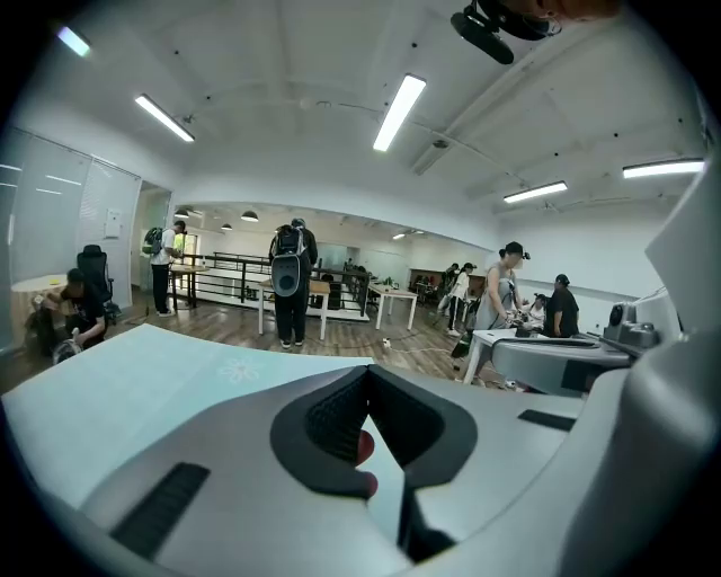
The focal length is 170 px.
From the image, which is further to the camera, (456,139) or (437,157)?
(437,157)

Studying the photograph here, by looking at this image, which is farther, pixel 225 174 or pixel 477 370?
pixel 225 174

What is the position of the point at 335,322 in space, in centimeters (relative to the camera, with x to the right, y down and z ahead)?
(-49.8, 69.3, 309.9)

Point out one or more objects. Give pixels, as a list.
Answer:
- railing (236, 269)

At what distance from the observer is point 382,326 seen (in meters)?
3.26

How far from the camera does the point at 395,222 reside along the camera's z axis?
10.674 ft

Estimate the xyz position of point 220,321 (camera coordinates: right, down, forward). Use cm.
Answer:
(-220.3, 56.1, 216.7)

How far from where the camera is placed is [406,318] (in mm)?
3998

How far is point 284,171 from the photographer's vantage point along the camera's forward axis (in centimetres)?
266.8

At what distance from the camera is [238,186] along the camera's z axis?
2536 millimetres

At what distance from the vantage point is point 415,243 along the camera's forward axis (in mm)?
5509

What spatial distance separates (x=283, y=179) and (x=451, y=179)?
11.625 feet

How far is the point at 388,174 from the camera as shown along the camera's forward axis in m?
3.07

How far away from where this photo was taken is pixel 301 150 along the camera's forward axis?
2.63m

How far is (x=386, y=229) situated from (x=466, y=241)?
247.3 centimetres

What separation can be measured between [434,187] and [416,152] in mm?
934

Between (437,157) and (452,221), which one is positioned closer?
(437,157)

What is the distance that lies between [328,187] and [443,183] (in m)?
2.59
